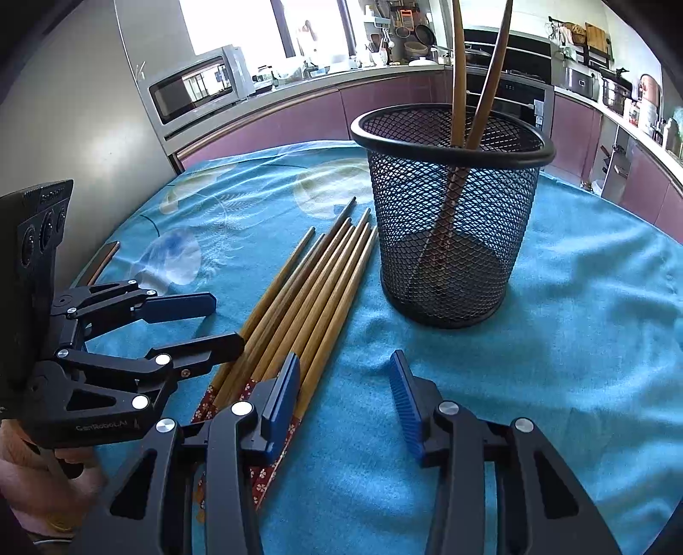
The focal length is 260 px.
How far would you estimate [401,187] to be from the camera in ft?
0.30

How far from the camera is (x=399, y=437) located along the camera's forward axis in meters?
0.10

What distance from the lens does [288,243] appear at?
8.24 inches

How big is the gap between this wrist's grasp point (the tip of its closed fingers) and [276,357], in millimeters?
38

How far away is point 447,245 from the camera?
0.325ft

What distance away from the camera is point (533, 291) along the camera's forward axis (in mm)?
135

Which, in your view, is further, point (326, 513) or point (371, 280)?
point (371, 280)

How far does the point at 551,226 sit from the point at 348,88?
3.701 ft

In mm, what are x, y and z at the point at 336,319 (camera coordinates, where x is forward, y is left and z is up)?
(147, 4, -13)

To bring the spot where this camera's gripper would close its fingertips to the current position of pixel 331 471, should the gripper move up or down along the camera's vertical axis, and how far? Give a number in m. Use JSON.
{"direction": "down", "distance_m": 0.043}

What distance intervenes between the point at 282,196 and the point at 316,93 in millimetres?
856

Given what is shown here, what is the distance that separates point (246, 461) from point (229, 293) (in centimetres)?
14.6

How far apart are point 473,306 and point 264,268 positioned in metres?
0.15

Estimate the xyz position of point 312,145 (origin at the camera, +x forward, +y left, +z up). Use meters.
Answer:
(0.334, 0.045, 0.218)

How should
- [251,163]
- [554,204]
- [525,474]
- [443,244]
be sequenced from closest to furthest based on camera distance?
[525,474] → [443,244] → [554,204] → [251,163]

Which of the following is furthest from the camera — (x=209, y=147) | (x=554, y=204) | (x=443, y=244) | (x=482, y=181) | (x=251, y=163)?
(x=209, y=147)

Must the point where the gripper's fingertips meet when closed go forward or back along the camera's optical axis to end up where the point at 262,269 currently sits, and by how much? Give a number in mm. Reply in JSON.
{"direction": "forward", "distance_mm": 67}

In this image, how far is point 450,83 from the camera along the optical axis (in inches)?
57.80

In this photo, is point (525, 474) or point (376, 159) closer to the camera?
point (525, 474)

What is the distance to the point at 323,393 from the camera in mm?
126

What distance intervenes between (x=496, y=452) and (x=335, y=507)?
0.07 metres

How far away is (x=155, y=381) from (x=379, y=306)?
127 millimetres

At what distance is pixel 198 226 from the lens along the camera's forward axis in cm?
26.9

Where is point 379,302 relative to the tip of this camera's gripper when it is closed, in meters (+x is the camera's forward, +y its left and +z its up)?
(0.027, -0.021, 0.033)

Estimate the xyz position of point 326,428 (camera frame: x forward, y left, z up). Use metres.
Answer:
(0.113, 0.008, -0.063)

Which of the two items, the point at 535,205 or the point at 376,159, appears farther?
the point at 535,205

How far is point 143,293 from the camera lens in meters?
0.14
